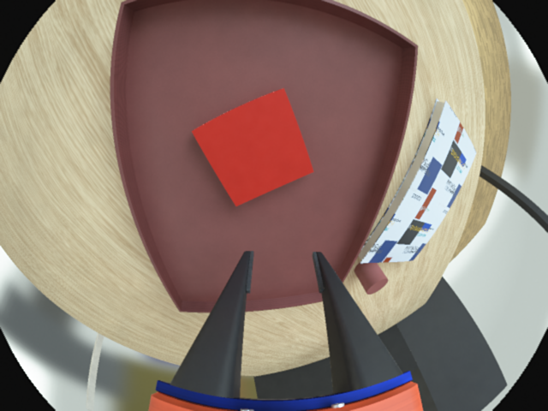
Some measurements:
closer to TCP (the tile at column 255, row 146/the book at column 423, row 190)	tile
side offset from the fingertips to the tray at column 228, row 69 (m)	left by 0.032
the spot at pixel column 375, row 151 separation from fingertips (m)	0.106
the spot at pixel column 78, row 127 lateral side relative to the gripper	left
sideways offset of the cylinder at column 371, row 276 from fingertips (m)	right by 0.108
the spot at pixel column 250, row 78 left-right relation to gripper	left
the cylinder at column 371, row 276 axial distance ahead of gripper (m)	0.026
